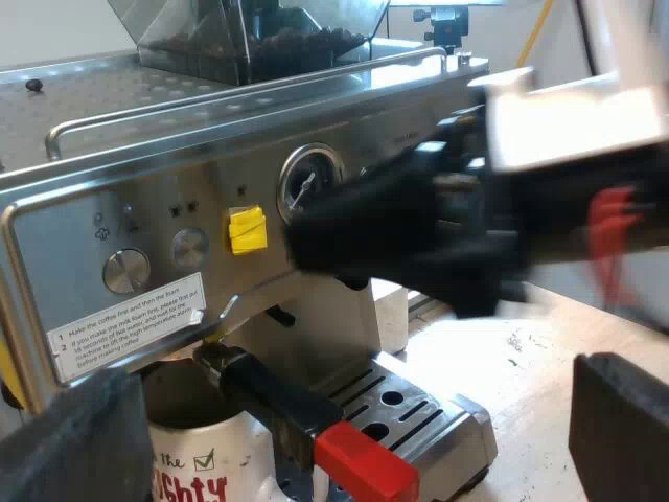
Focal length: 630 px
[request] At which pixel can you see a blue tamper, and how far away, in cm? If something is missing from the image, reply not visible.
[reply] not visible
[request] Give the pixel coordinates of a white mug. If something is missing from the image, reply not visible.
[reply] <198, 465>
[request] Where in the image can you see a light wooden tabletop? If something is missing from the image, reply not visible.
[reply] <532, 356>
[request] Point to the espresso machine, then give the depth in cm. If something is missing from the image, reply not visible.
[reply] <157, 198>, 27 centimetres
